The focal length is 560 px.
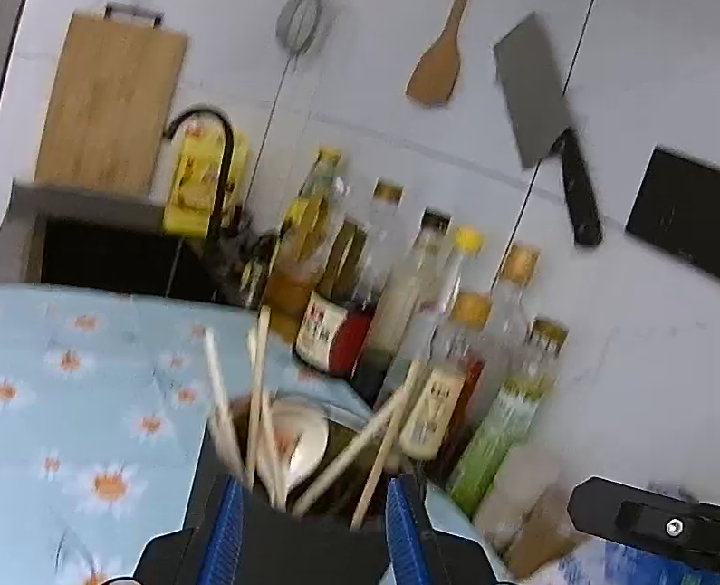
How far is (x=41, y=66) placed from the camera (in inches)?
37.05

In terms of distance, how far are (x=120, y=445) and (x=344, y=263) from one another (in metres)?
0.353

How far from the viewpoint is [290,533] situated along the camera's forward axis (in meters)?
0.202

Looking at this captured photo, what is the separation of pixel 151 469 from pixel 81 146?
0.855m

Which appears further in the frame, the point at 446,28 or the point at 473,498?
the point at 446,28

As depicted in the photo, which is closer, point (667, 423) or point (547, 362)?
point (667, 423)

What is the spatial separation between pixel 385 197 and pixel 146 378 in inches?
13.90

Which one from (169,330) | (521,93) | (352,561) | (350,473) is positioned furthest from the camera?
(169,330)

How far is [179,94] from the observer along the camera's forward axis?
3.640ft

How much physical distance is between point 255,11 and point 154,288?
65.0 cm

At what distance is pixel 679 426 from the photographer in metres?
0.408

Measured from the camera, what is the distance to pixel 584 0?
53.5 centimetres

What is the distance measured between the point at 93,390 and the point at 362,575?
38.9 centimetres

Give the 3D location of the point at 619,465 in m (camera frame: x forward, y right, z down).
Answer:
(0.449, 0.236, 0.149)

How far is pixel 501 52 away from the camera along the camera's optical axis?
63.0 centimetres

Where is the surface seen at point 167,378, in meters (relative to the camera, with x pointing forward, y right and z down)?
(0.574, -0.208, 0.091)

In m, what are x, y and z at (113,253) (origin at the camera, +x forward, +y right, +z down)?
(1.078, -0.505, -0.090)

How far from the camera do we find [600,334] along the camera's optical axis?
49.2 cm

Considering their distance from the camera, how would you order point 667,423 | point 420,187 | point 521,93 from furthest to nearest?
point 420,187, point 521,93, point 667,423

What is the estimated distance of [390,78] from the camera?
838 millimetres

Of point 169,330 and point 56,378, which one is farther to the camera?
point 169,330

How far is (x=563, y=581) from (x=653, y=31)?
0.512 m

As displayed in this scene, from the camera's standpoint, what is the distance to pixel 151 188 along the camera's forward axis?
1.152 m
